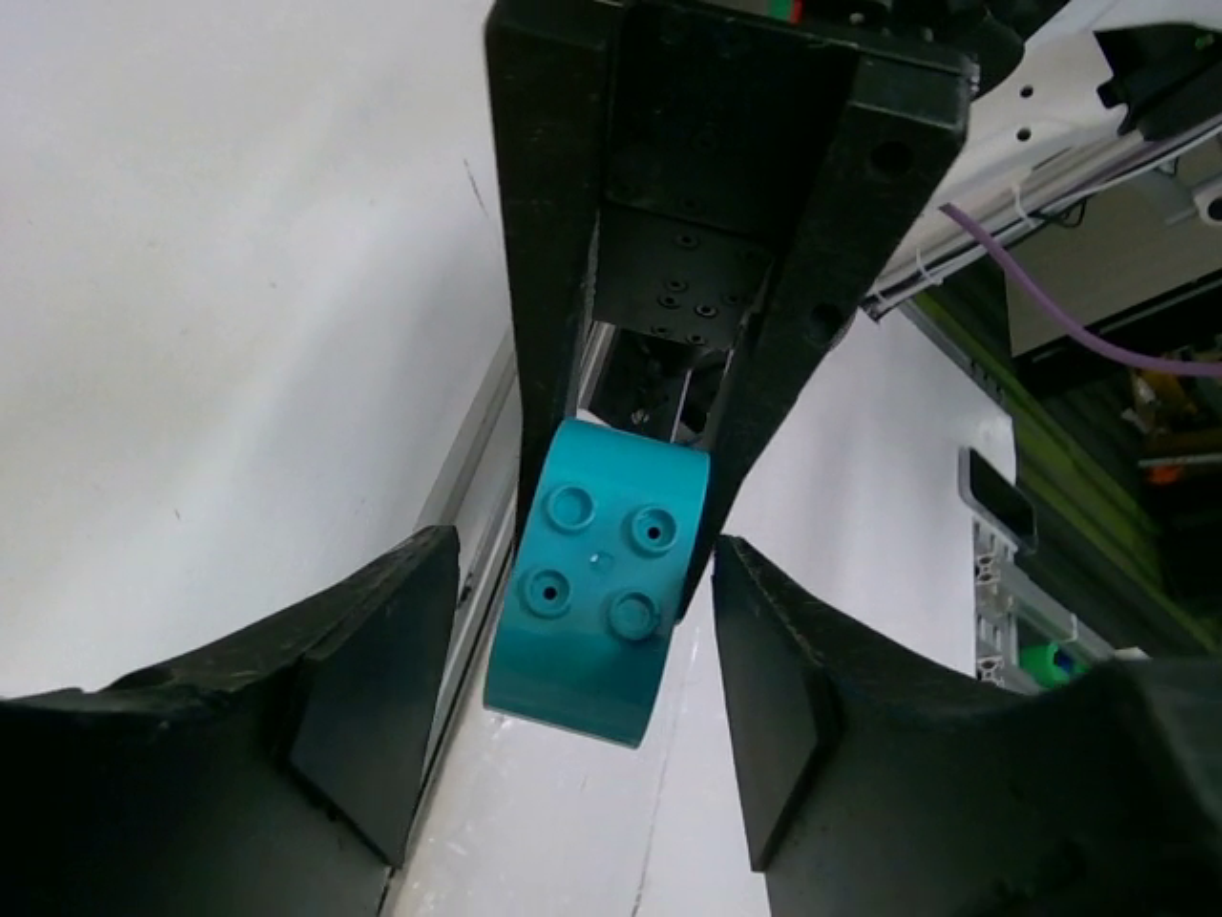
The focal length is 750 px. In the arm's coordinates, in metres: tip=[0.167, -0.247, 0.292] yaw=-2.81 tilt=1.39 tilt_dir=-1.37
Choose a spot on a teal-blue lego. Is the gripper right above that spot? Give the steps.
Teal-blue lego: at (608, 539)
Going straight down, the gripper lands at: (580, 549)
Gap right in the picture: about 0.000 m
Gap up in the picture: about -0.001 m
Picture right, in the arm's axes = (cos(yaw), sin(yaw)) = (cos(-2.81), sin(-2.81)) = (-0.946, -0.326)
Picture up, in the arm's axes = (-sin(yaw), cos(yaw)) = (0.326, -0.946)
Move = gap right * picture right + gap up * picture up = 0.000 * (-0.946, -0.326) + (-0.001) * (0.326, -0.946) = (0.000, 0.001) m
New position = tip + move = (0.167, -0.247) + (0.000, 0.001) = (0.167, -0.246) m
Length of the move = sqrt(0.000^2 + 0.001^2) = 0.001 m
Lined up (within 0.02 m)? 0.001 < 0.02, so yes
